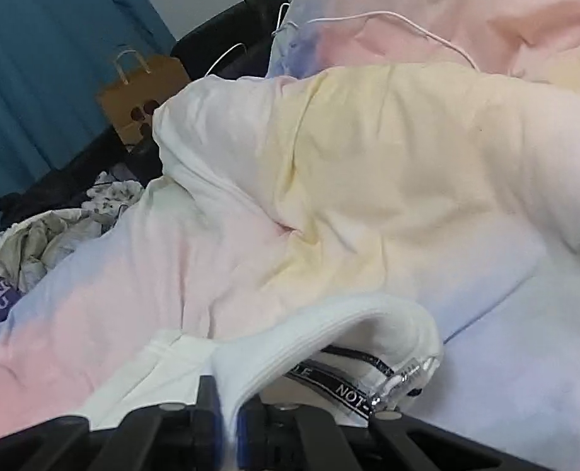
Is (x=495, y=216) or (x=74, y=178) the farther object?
(x=74, y=178)

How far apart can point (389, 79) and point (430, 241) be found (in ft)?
0.406

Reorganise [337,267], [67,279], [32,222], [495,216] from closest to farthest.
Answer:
[495,216] < [337,267] < [67,279] < [32,222]

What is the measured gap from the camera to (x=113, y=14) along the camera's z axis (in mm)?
1679

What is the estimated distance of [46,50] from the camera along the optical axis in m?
1.490

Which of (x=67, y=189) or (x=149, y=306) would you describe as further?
(x=67, y=189)

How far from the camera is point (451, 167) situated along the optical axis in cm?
28.2

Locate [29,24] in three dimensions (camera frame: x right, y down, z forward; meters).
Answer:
(-0.938, -0.826, 1.428)

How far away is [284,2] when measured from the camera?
1.386 metres

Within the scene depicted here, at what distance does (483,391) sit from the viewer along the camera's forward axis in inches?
8.68

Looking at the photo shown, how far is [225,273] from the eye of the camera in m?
0.388

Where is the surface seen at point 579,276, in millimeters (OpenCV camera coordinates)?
(162, 18, 223)

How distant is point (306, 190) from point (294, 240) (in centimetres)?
4.3

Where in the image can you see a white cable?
(423, 31)

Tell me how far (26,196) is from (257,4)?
923 mm

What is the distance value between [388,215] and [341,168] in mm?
55

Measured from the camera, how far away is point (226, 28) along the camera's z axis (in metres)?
1.404

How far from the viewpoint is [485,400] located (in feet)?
0.708
